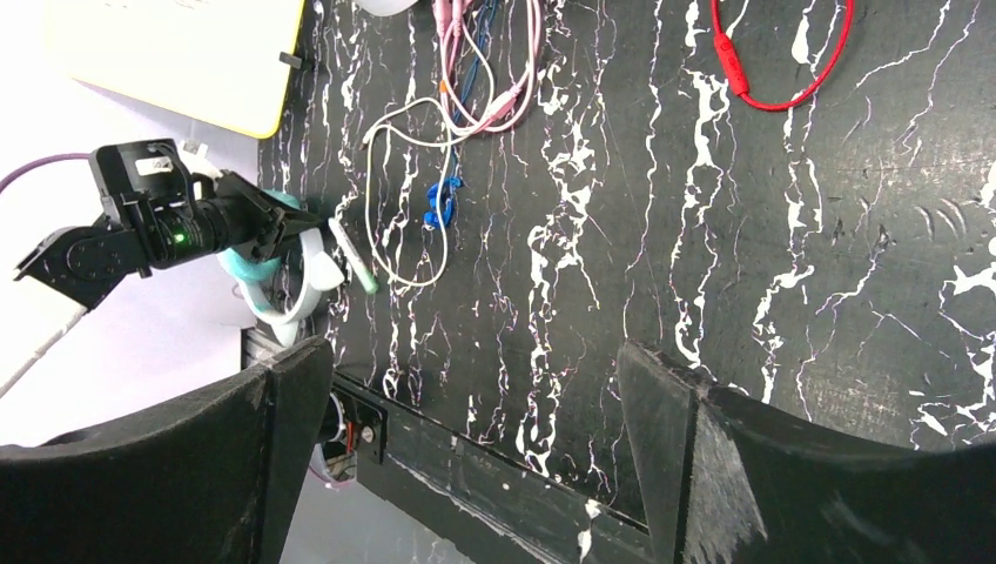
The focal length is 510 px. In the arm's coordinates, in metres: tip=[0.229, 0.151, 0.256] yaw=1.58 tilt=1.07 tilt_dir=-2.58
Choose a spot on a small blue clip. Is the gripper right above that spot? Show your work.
Small blue clip: at (455, 182)
Going straight down, the gripper lands at: (745, 305)
Gap right in the picture ≈ -0.267 m
Gap up in the picture ≈ 0.109 m
Picture right, in the arm's axes = (cos(yaw), sin(yaw)) = (cos(1.58), sin(1.58)) = (-0.009, 1.000)
Picture up, in the arm's axes = (-sin(yaw), cos(yaw)) = (-1.000, -0.009)
Move = gap right * picture right + gap up * picture up = -0.267 * (-0.009, 1.000) + 0.109 * (-1.000, -0.009) = (-0.107, -0.268) m
Goal = tip + move = (0.229, 0.151) + (-0.107, -0.268) = (0.122, -0.117) m
Length of the move = sqrt((-0.107)^2 + (-0.268)^2) = 0.289 m
Lined up (within 0.02 m)? 0.289 >= 0.02, so no
